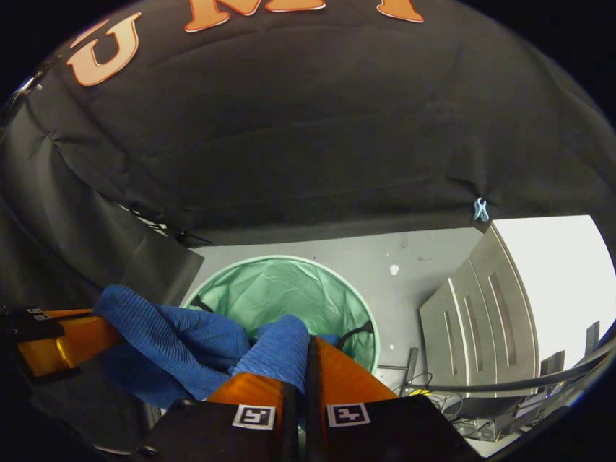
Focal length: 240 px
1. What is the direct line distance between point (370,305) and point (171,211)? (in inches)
Estimated: 42.9 in.
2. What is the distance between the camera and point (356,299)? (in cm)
Roughly 50.1 cm from the viewpoint.
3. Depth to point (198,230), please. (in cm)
About 114.5 cm from the camera.
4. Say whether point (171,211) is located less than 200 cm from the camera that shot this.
Yes
